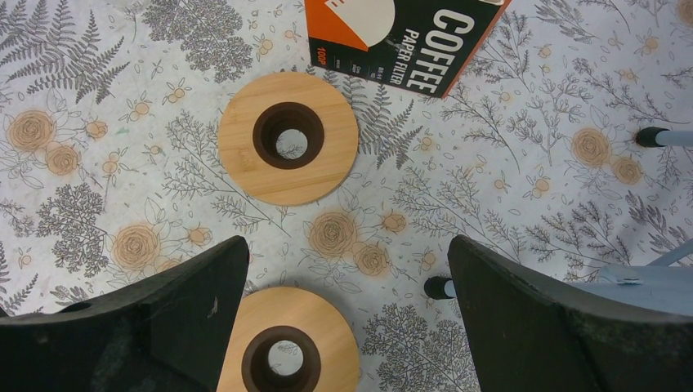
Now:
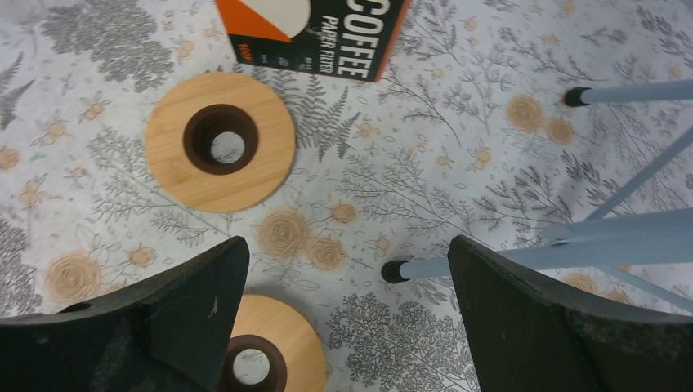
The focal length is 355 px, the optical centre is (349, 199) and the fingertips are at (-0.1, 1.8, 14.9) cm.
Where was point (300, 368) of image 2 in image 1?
[333, 367]
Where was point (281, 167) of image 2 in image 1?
[341, 170]
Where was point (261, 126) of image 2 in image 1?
[326, 128]
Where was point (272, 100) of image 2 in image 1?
[340, 104]
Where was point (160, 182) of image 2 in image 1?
[226, 168]
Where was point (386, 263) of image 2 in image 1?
[430, 278]
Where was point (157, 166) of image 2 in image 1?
[226, 153]
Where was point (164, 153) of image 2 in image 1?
[234, 141]
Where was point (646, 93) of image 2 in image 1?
out of view
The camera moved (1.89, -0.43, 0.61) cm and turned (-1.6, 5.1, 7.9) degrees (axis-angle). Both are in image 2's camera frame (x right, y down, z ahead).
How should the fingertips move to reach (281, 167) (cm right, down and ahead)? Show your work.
Match in image 1: (341, 170)
Lens distortion: small
Corrected for the turn = (341, 170) rotated by (1.6, -5.1, -7.9) degrees = (305, 163)
Disparity in x = 305 - 281 = 24 px
Pixels from centre = 305 - 349 = -44 px
Depth = (focal length * move right - pixels from centre * move ahead) / disparity = (355 * 1.89 - (-44) * 0.61) / 24 = (670.95 - (-26.84)) / 24 = 697.79 / 24 = 29.1 cm
Right of the camera = (x - centre x) * depth / focal length = (281 - 349) * 29.1 / 355 = -5.6 cm
Down from the camera = (y - centre y) * depth / focal length = (167 - 199) * 29.1 / 355 = -2.6 cm
Offset = (right, down, depth) - fingertips = (-5.6, -2.6, 29.1) - (-0.1, 1.8, 14.9) = (-5.5, -4.4, 14.2) cm
Between the fingers? no
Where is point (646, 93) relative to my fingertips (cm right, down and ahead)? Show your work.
Match in image 1: out of view, so can't triangulate
Depth ~ 26.2 cm
Right of the camera ~ 22.2 cm
Down from the camera ~ -8.0 cm
Offset = (right, down, depth) - fingertips = (22.2, -8.0, 26.2) - (-0.1, 1.8, 14.9) = (22.3, -9.8, 11.3) cm
Between the fingers? no
